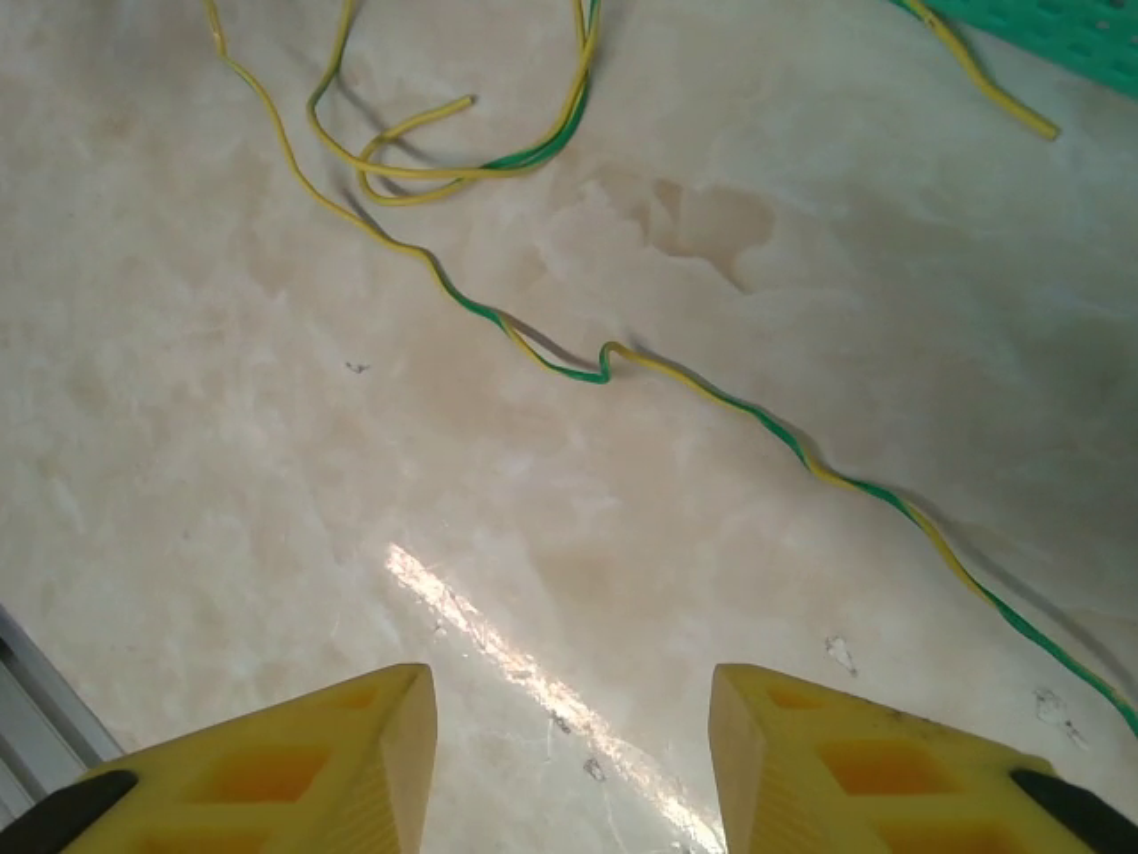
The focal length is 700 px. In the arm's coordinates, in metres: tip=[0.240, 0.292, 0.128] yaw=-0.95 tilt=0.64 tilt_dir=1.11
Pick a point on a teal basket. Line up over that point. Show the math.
Teal basket: at (1089, 36)
Spot straight below the gripper: (703, 596)
Offset right in the image ≈ 0.104 m
Offset up in the image ≈ 0.147 m
Image right, in the arm's axes = (cos(yaw), sin(yaw)) = (cos(-0.95), sin(-0.95)) = (0.582, -0.813)
Image up, in the arm's axes = (-sin(yaw), cos(yaw)) = (0.813, 0.582)
Move = offset right × image right + offset up × image up = 0.104 × (0.582, -0.813) + 0.147 × (0.813, 0.582) = (0.180, 0.001) m
New position = tip + move = (0.240, 0.292) + (0.180, 0.001) = (0.420, 0.293) m
Length of the move = √(0.180² + 0.001²) = 0.180 m
Lined up before the move (within 0.02 m)? 0.180 ≥ 0.02, so no
